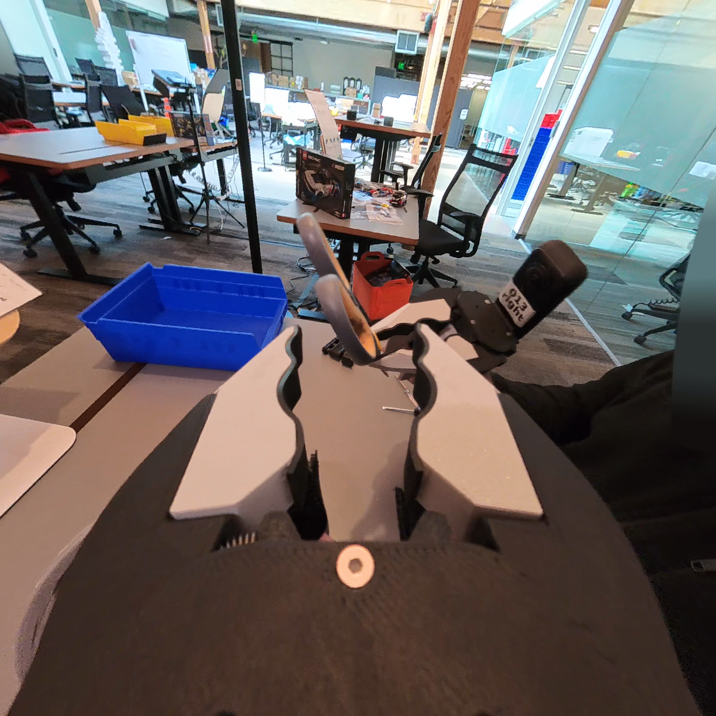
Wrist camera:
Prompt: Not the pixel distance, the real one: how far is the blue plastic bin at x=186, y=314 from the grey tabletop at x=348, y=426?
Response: It's about 18.3 in.

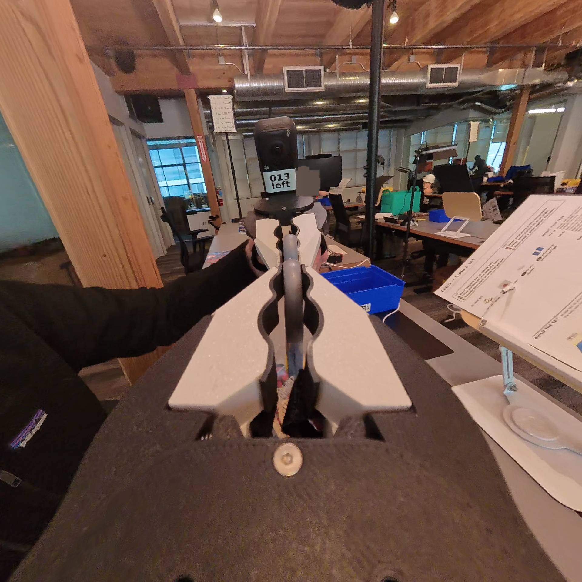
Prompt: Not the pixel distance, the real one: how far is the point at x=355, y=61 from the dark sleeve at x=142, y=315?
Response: It's about 241.3 in.

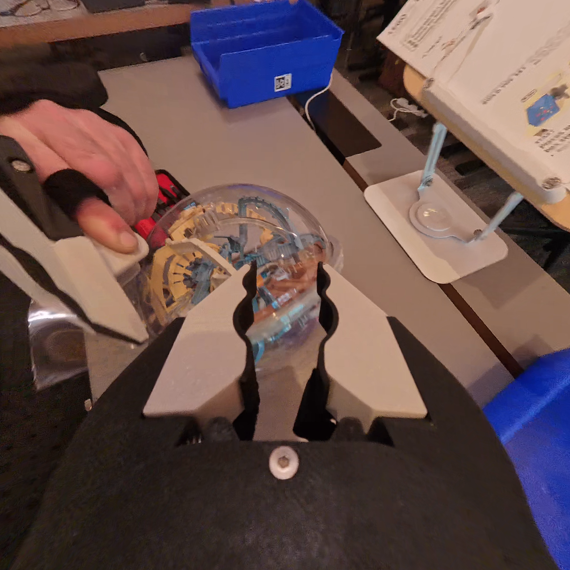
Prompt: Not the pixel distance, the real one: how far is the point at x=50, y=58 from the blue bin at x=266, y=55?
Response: It's about 21.7 in.

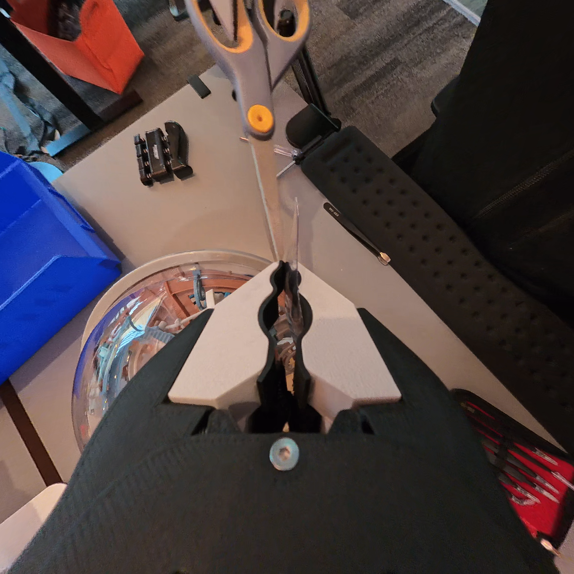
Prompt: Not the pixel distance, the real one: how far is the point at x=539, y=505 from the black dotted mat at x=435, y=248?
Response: It's about 11.9 in.

